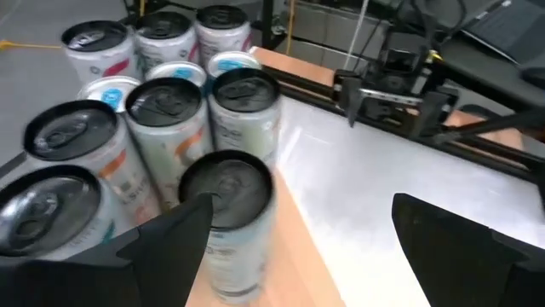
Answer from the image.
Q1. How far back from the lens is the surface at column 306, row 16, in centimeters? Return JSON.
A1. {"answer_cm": 281.8}

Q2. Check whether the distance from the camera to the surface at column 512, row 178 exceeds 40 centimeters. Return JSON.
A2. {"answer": true}

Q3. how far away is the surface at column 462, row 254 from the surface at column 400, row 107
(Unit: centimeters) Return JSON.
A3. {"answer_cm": 40.6}

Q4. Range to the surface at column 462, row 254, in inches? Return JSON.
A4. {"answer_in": 2.8}

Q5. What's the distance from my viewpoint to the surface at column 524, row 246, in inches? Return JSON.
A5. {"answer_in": 2.5}

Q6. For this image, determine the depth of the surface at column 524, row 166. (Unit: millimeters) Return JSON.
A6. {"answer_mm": 585}

